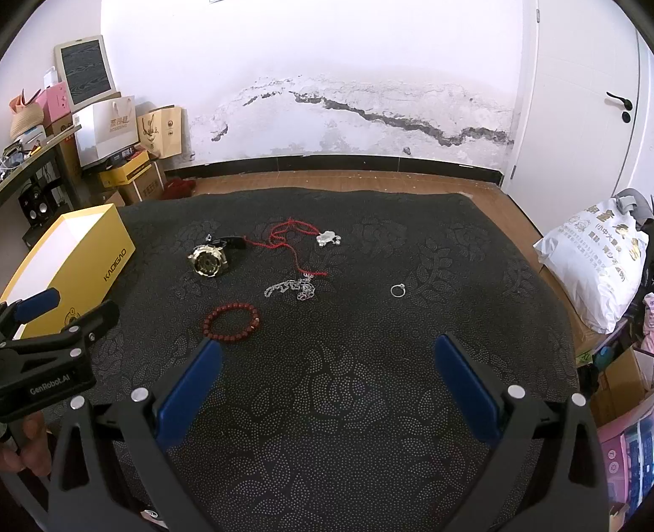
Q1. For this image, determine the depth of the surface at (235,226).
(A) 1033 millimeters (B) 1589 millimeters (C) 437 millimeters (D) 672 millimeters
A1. (C)

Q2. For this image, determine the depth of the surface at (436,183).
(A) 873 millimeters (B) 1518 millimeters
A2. (B)

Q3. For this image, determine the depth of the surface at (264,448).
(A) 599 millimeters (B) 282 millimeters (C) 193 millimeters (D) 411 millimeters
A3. (C)

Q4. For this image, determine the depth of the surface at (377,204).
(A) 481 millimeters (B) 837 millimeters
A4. (A)

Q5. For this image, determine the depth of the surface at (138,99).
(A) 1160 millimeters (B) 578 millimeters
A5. (A)

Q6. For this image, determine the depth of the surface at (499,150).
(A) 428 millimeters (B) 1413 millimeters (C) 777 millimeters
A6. (B)

